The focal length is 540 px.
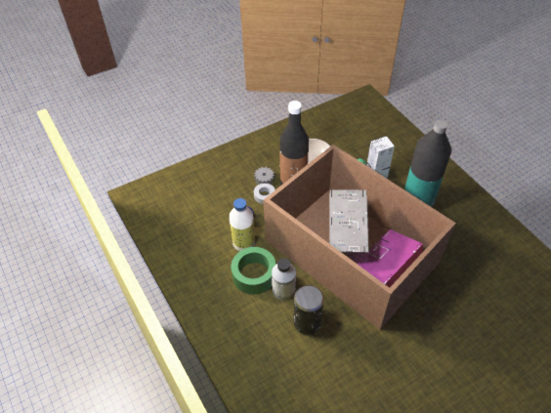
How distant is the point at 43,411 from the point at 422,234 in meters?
1.456

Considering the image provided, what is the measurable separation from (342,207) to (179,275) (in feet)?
1.452

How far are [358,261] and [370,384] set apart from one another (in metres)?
0.286

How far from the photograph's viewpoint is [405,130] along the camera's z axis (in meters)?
1.695

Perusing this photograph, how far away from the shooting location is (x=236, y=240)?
1.385 m

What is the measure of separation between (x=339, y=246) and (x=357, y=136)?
0.531 m

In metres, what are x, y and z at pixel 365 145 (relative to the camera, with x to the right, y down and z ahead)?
(0.278, -0.186, 1.653)

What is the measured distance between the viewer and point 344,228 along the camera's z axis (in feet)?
4.217

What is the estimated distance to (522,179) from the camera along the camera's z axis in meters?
2.566

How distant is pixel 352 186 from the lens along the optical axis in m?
1.452

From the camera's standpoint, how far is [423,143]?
1.300m

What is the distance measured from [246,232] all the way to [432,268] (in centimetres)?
48.0

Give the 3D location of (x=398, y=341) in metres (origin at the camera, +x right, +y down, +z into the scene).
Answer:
(0.287, 0.316, 1.249)

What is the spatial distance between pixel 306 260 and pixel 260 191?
0.294 metres

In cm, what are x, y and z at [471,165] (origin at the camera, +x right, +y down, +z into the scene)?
(97.1, -20.4, 262.7)

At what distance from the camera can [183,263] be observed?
1.398m

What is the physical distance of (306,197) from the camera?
1.454 meters

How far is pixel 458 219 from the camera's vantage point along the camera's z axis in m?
1.471
